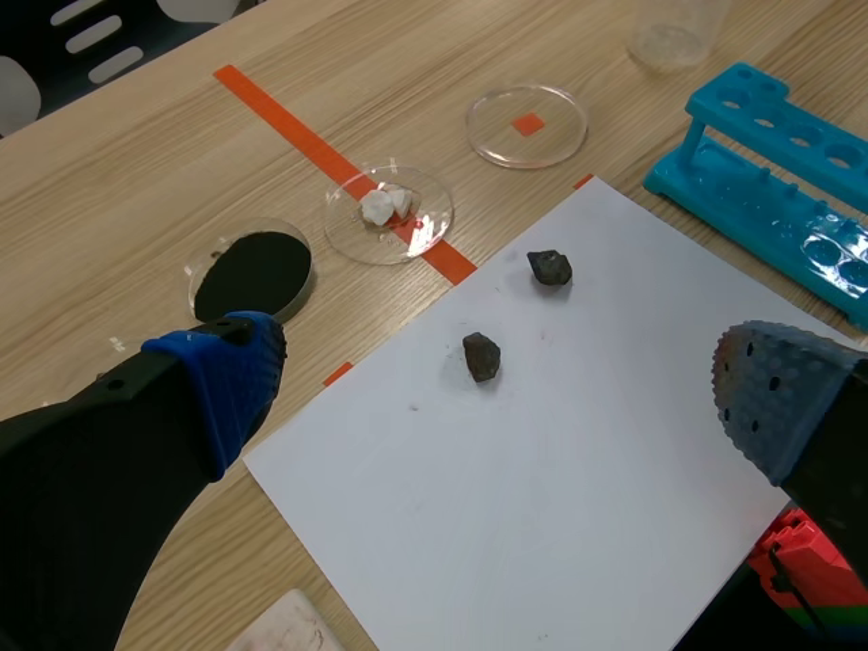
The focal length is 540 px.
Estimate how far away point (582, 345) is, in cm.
37.0
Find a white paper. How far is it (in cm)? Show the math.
Location: (570, 490)
Edges: (452, 290), (704, 606)
Size in the image = sqrt((704 - 452)^2 + (606 - 290)^2) = 404 px
Actual size ≈ 25.1 cm
Distance from the camera = focal length * actual size / size in the image = 540 * 25.1 / 404 = 33.5 cm
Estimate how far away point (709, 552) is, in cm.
30.0
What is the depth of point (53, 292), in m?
0.424
